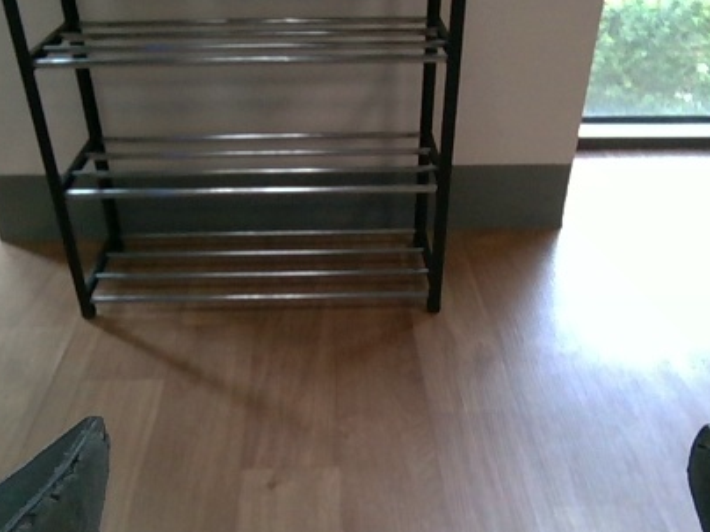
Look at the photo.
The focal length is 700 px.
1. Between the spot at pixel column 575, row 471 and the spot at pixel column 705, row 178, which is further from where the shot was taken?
the spot at pixel column 705, row 178
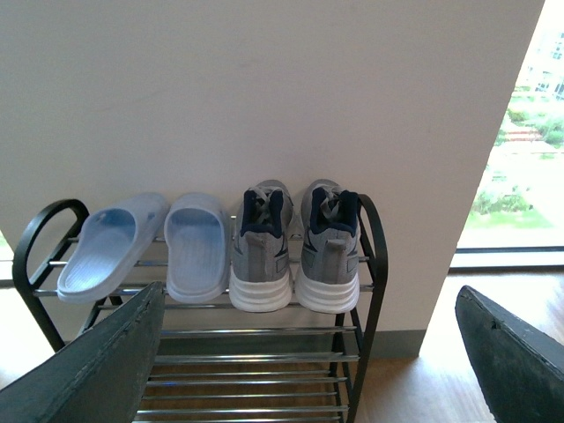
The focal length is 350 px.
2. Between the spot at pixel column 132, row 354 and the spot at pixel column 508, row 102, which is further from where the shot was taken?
the spot at pixel column 508, row 102
